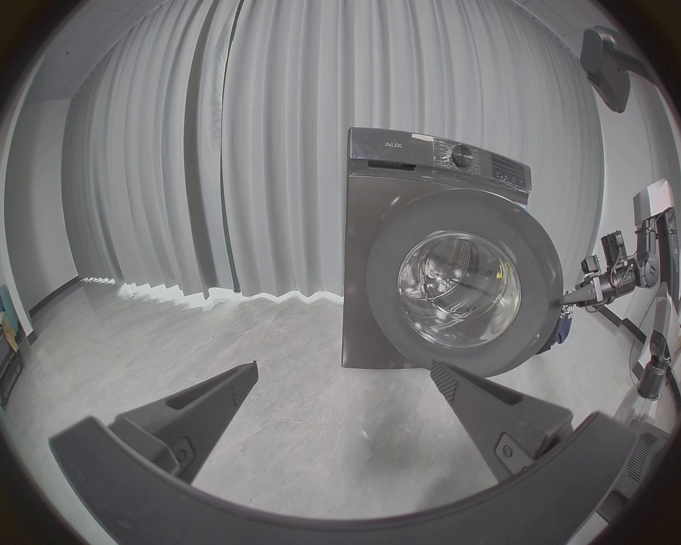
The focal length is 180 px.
So how far away from us is the pleated curtain located at x=213, y=142 in this picture?
A) 0.44 metres
B) 0.77 metres
C) 0.25 metres
-> B
So how far away from us is pixel x=237, y=280 in this picture?
A) 0.56 metres
B) 2.49 metres
C) 1.18 metres
-> C
So how far away from us is pixel x=248, y=276 in this picture?
A) 0.61 metres
B) 4.02 metres
C) 1.14 metres
D) 2.14 metres
-> C
So how far away from us is pixel x=302, y=113 in this picture?
A) 1.73 metres
B) 1.15 metres
C) 0.76 metres
D) 2.62 metres
-> C
So how far away from us is pixel x=393, y=165 in this picture?
A) 0.78 metres
B) 0.41 metres
-> B
So how far away from us is pixel x=216, y=249 in this picture?
A) 1.97 metres
B) 1.05 metres
-> B
At what distance from the camera does pixel x=315, y=312 appear?
A) 3.35 metres
B) 1.09 metres
C) 5.85 metres
D) 1.91 metres
-> B
